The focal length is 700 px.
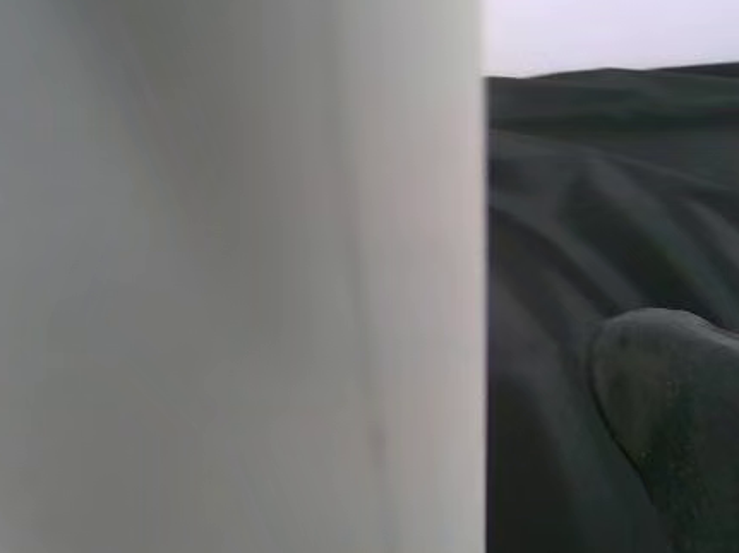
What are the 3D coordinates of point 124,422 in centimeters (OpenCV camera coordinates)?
(-2.0, 1.2, 5.5)

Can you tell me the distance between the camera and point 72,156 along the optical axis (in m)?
0.050

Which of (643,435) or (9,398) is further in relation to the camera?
(643,435)

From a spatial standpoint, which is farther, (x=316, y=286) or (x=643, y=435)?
(x=643, y=435)

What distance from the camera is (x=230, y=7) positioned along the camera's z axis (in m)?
0.047

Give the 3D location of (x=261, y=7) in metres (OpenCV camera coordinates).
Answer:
(-0.007, -0.019, 0.048)

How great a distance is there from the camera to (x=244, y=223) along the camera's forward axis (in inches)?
2.03

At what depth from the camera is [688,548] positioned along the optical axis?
0.072 meters

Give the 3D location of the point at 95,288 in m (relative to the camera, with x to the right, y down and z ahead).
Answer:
(-0.021, 0.001, 0.052)

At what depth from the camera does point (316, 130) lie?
0.052 meters

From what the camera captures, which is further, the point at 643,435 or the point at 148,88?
the point at 643,435

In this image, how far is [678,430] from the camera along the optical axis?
7.5cm

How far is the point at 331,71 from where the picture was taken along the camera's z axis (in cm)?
5.2

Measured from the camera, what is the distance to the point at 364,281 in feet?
0.191

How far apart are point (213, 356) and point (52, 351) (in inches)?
0.51

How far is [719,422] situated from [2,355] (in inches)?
2.67

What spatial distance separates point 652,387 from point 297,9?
58 millimetres

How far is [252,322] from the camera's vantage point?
0.053 metres

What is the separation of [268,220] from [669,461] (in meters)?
0.052
